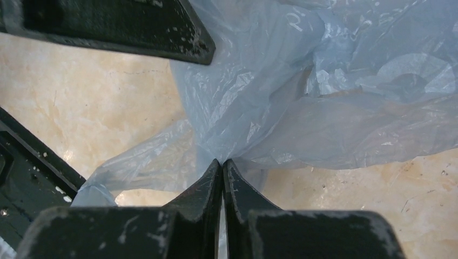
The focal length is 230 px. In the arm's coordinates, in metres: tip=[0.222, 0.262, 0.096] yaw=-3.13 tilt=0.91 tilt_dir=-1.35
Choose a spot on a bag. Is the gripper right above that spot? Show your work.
Bag: at (324, 86)
Where the gripper would land: (246, 153)
Gap right in the image ≈ 0.067 m
Gap up in the image ≈ 0.055 m
Image right, in the arm's axes = (cos(yaw), sin(yaw)) = (cos(-3.13), sin(-3.13)) = (-1.000, -0.012)
Image up, in the arm's axes = (-sin(yaw), cos(yaw)) = (0.012, -1.000)
Move = gap right × image right + gap up × image up = 0.067 × (-1.000, -0.012) + 0.055 × (0.012, -1.000) = (-0.066, -0.056) m
Target = tip + move = (0.222, 0.262) + (-0.066, -0.056) = (0.156, 0.206) m
Distance to move = √((-0.066)² + (-0.056)²) = 0.087 m
Lined up (within 0.02 m)? 0.087 ≥ 0.02, so no
